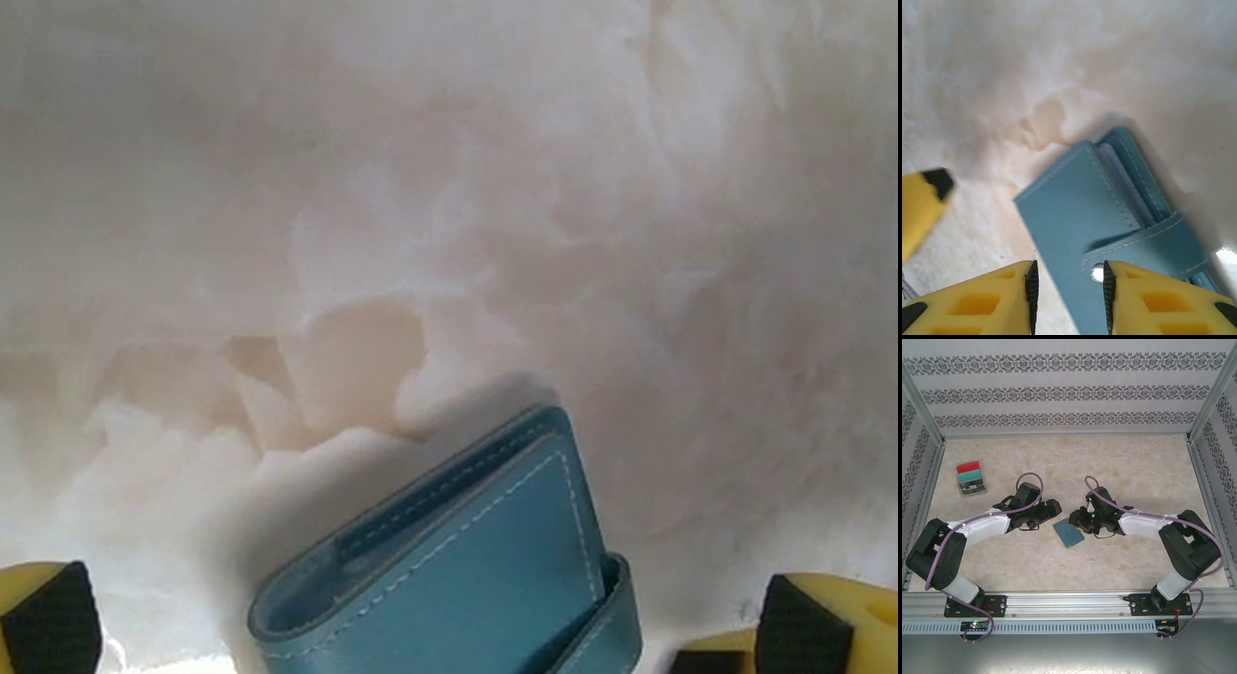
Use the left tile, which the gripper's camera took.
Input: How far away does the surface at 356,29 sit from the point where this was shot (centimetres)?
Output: Depth: 14 centimetres.
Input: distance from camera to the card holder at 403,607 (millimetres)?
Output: Roughly 144 millimetres from the viewpoint.
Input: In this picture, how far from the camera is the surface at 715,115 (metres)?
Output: It's 0.21 metres away.
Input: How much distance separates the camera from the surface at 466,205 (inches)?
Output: That's 6 inches.
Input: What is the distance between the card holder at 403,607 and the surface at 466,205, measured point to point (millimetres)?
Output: About 74 millimetres apart.
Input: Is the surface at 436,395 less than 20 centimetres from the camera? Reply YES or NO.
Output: YES
